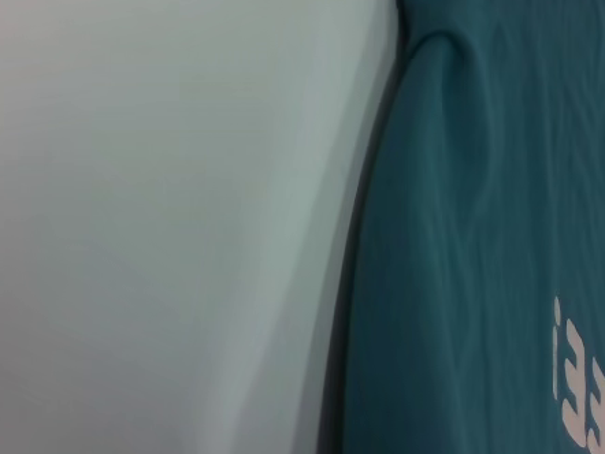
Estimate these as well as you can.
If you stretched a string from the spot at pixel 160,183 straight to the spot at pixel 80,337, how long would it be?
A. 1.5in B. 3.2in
A.
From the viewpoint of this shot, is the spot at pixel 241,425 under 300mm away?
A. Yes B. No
A.
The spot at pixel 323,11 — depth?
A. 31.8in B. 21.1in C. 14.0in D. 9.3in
D.
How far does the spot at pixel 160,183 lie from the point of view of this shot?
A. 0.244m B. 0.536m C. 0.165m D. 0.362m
C.
